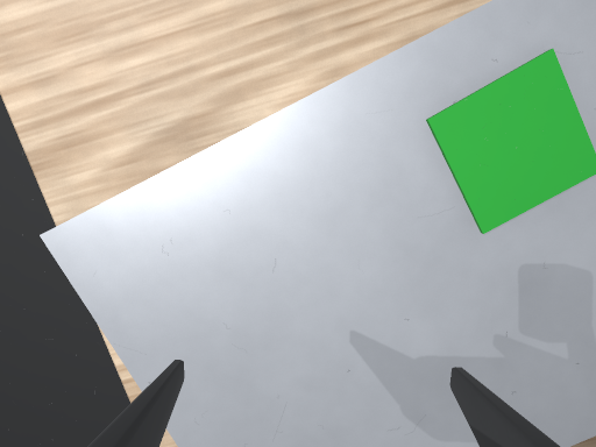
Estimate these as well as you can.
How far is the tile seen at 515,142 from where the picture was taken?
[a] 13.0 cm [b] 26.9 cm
[b] 26.9 cm

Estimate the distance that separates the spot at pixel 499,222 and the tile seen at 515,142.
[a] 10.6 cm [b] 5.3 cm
[b] 5.3 cm

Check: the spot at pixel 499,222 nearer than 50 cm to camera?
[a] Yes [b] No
[a] Yes

